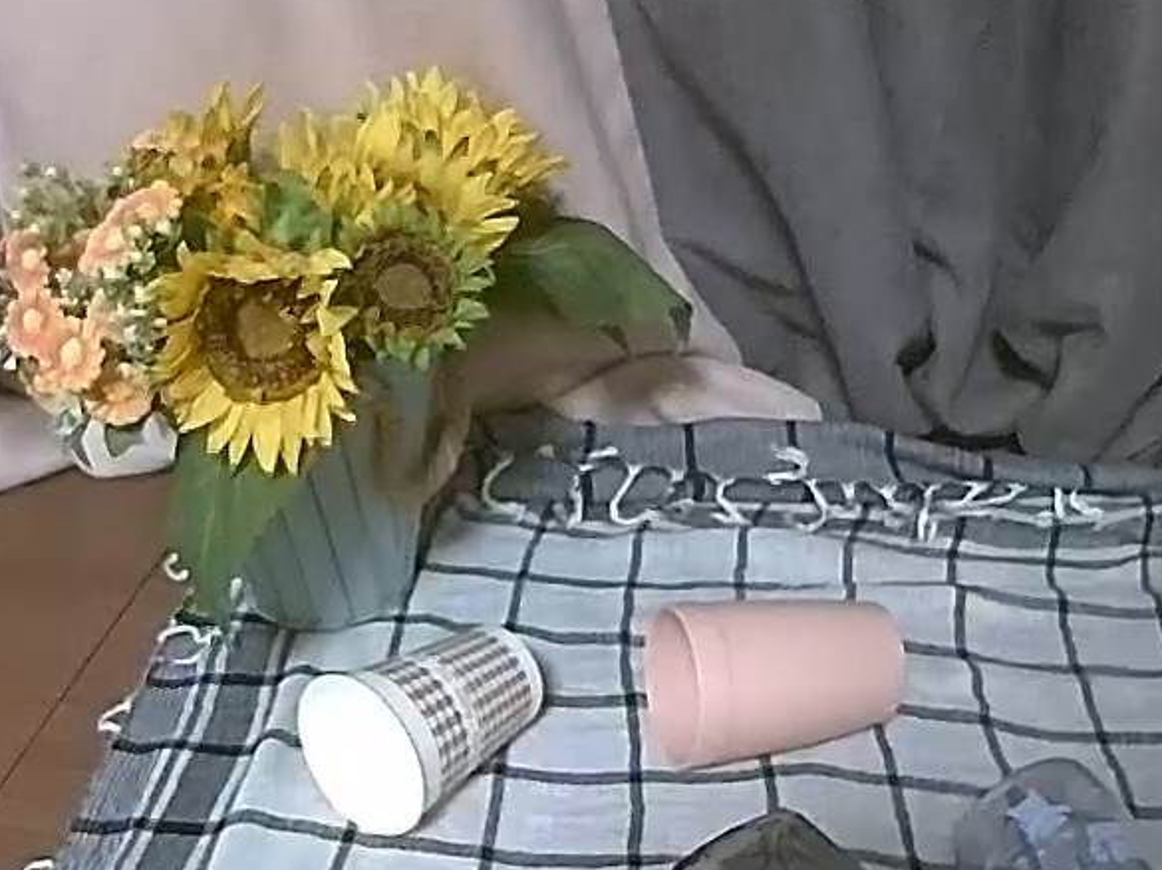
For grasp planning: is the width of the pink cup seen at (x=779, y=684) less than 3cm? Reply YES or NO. NO
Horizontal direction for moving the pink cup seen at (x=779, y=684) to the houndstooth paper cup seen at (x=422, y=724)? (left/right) Left
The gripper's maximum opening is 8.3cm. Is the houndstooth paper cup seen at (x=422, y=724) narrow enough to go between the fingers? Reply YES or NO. YES
